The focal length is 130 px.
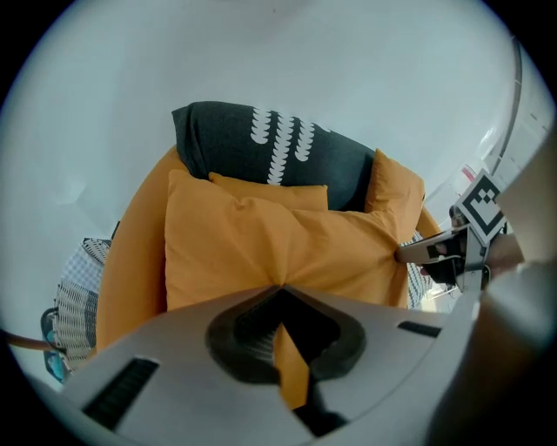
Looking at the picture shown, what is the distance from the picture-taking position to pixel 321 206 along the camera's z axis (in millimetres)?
371

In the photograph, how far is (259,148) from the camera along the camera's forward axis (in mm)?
307

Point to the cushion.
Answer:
[278,247]

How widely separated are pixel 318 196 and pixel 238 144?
26.2 centimetres

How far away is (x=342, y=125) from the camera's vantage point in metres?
0.348

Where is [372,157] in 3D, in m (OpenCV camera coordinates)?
(0.366, -0.255, 0.414)

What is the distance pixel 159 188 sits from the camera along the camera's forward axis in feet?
0.640

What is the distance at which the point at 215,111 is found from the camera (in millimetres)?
232

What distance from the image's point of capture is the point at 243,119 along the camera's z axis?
0.260m

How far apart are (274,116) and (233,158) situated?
0.150 meters

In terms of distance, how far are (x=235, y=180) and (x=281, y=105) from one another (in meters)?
0.242

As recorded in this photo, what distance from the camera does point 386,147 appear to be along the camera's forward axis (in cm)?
42.3

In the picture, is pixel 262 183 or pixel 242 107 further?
pixel 262 183

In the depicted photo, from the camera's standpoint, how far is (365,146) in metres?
0.407

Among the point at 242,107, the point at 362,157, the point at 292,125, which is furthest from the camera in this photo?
the point at 362,157

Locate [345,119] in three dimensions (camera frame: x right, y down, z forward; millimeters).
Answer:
(213, -331, 330)

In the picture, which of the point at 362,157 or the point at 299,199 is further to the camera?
the point at 362,157

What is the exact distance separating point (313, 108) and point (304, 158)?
0.153 m
